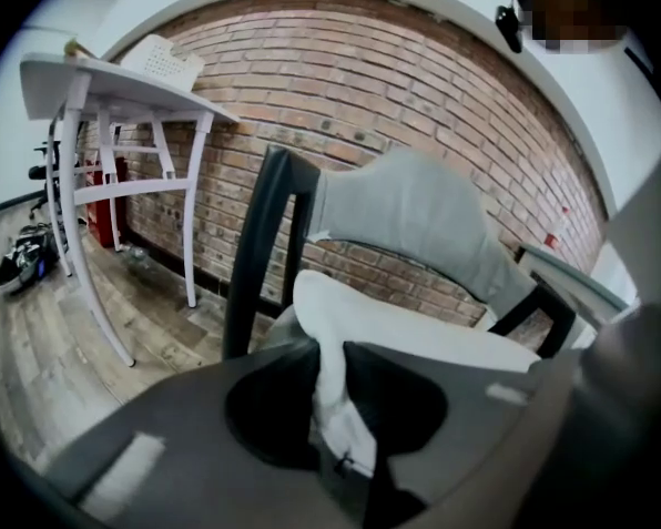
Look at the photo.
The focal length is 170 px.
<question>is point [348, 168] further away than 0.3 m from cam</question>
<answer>yes</answer>
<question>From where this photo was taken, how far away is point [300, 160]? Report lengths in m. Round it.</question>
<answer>0.13</answer>
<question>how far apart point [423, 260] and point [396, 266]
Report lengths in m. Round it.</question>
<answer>0.19</answer>
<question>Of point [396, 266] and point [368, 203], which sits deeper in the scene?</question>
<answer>point [396, 266]</answer>
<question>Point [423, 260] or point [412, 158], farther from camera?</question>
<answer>point [423, 260]</answer>
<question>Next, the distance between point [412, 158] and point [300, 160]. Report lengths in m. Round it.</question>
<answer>0.33</answer>
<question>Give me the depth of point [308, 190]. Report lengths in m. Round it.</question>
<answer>0.18</answer>
